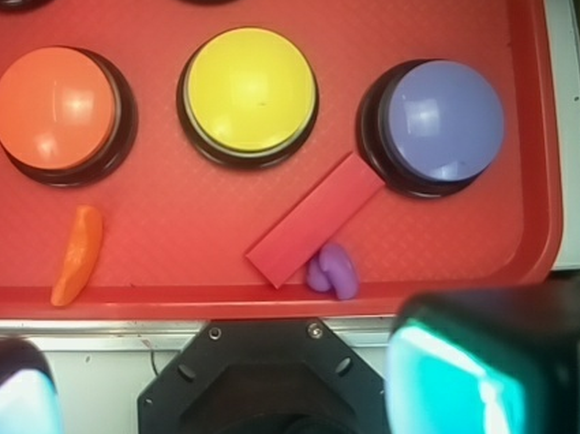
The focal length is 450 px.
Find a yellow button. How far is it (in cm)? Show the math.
Location: (251, 94)
Edges: (247, 27), (247, 168)
Apparent span = 168 − 27 = 141 px
Physical span ≈ 8.1 cm
Distance = focal length × physical span ÷ apparent span = 450 × 8.1 ÷ 141 = 25.9 cm
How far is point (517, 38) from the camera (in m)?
0.292
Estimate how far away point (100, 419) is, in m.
0.277
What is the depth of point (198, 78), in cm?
25.5
